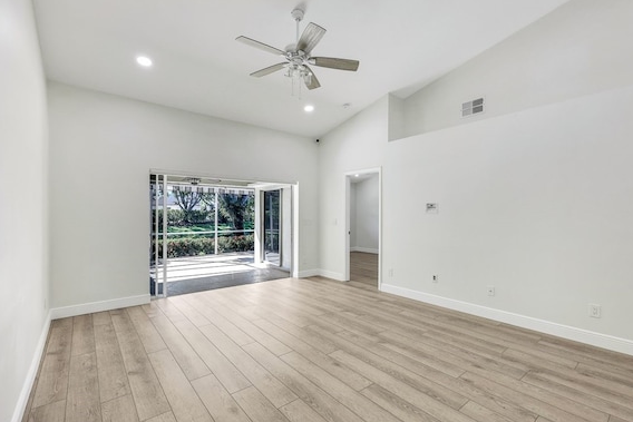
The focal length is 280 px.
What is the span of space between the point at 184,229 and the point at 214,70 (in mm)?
6700

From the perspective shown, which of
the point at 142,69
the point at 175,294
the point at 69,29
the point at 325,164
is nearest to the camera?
the point at 69,29

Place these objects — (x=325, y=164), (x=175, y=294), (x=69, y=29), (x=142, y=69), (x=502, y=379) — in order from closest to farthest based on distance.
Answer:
(x=502, y=379)
(x=69, y=29)
(x=142, y=69)
(x=175, y=294)
(x=325, y=164)

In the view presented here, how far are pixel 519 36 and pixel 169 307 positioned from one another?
632 cm

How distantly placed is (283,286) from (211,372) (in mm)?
2997

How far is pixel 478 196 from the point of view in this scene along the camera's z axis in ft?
12.8

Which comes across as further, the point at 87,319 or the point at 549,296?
the point at 87,319

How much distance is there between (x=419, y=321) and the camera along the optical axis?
12.1ft

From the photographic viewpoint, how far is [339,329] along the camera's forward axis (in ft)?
11.2

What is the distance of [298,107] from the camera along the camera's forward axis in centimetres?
513

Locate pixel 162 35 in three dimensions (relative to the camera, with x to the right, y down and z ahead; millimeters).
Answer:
(-1698, -1943, 3238)

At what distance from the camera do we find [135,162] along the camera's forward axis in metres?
4.42

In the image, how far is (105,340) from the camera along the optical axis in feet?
10.5

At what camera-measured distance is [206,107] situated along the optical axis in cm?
479

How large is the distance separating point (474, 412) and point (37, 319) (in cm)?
393

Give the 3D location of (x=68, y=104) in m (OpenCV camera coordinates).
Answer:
(-3.31, -1.43, 3.95)

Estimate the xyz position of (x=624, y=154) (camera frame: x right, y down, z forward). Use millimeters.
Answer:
(3155, -579, 2816)

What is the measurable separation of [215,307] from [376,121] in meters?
4.16

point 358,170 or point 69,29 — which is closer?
point 69,29

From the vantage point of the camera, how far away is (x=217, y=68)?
393 cm

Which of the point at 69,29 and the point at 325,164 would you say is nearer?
the point at 69,29

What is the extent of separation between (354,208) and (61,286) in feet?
29.3

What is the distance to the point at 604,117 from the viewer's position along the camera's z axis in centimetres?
293
